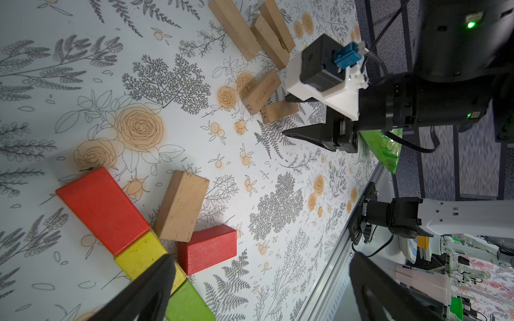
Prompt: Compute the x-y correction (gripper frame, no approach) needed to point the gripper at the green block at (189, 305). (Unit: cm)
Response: 6.7 cm to the left, then 10.9 cm down

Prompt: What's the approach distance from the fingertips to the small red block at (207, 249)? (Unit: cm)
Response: ~6.6 cm

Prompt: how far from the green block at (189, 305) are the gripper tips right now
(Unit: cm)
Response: ~13.2 cm

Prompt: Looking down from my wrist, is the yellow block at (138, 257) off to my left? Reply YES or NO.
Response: YES

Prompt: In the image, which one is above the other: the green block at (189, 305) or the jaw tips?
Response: the jaw tips

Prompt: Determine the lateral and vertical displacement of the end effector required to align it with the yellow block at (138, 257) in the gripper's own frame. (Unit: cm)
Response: 9.9 cm to the left, then 4.6 cm down

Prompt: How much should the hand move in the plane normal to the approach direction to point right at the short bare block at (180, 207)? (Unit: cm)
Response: 7.5 cm to the left, then 2.7 cm down

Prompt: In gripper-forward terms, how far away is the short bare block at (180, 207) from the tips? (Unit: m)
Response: ~0.070 m

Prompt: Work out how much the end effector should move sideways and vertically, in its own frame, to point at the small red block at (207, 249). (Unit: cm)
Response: 5.4 cm to the left, then 7.5 cm down

